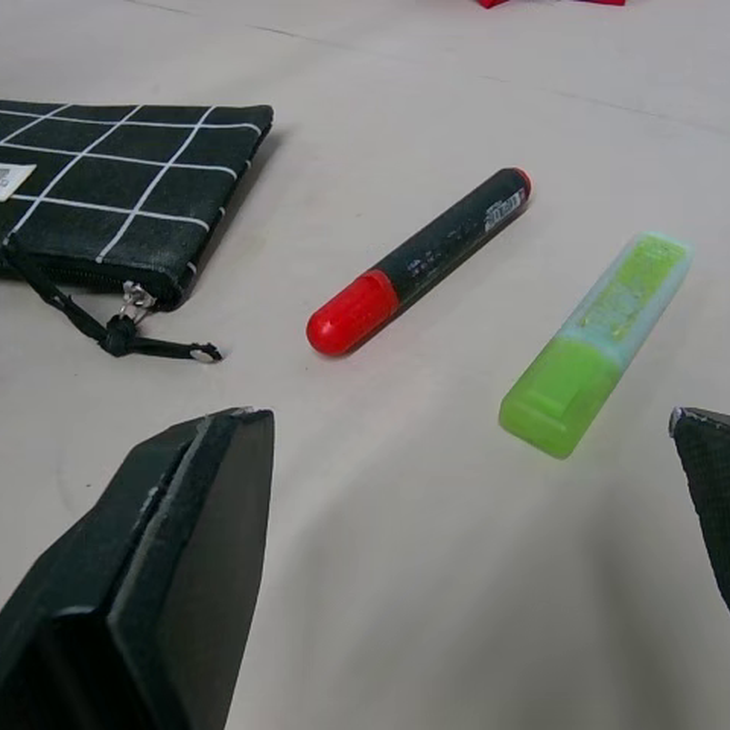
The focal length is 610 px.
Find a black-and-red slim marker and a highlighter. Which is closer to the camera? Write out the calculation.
Black-and-red slim marker: pixel (453, 236), depth ≈ 21.9 cm
Highlighter: pixel (564, 387), depth ≈ 17.4 cm
Compare the depths: 17.4 < 21.9
Closer to the camera: highlighter
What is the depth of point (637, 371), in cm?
19.3
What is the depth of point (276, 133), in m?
0.30
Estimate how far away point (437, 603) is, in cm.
14.6
